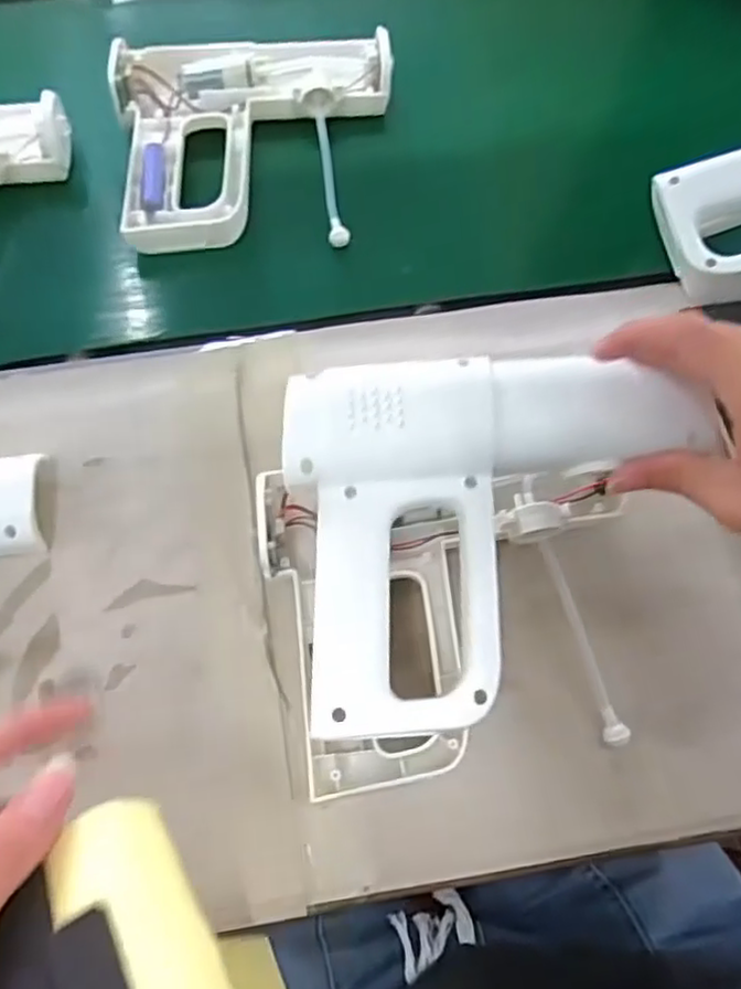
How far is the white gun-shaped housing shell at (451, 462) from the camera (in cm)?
34.6
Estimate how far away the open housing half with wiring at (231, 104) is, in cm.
55.6
